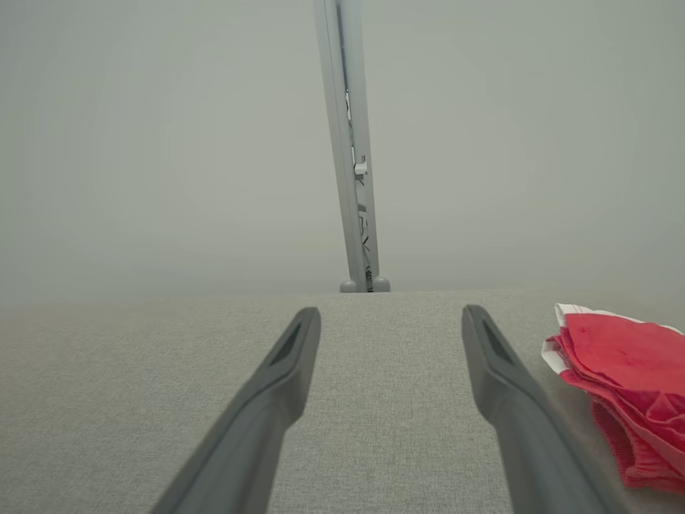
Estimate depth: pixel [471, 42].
58.8 centimeters
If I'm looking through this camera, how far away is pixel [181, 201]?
78.2 centimeters
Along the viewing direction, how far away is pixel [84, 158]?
77.5 centimeters
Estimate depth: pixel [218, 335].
41.4 centimeters
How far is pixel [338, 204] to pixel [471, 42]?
36.5 centimeters
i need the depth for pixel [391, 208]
72.7 centimeters
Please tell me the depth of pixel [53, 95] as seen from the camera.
73.0 centimeters
